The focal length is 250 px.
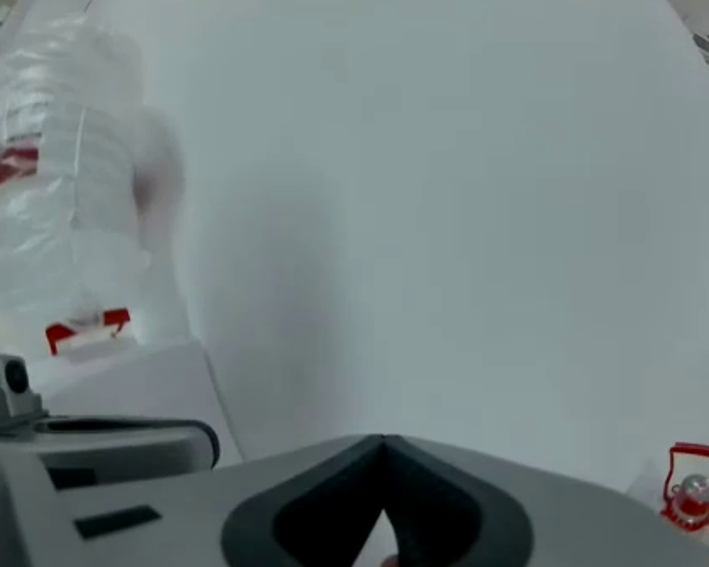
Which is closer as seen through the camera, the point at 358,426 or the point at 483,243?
the point at 483,243

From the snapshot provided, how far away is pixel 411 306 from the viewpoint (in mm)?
310

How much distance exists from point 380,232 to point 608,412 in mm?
467

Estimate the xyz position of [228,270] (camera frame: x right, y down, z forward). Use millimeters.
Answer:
(-177, -20, 345)

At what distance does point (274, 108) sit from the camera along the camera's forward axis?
0.328 metres

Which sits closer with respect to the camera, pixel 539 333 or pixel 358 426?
pixel 539 333

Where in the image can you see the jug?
[63,183]

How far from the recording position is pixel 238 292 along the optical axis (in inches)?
13.53

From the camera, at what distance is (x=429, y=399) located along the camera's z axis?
1.022ft

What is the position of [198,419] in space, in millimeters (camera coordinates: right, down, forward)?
(-219, 181, 295)

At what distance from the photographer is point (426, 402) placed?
1.025ft

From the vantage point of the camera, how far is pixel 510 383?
0.962 feet

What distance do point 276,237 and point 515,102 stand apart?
1.239 feet

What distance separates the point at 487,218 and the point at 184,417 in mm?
465

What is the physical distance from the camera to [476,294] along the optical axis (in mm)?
297

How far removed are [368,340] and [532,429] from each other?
0.287 metres

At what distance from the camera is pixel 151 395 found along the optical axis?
0.242 m
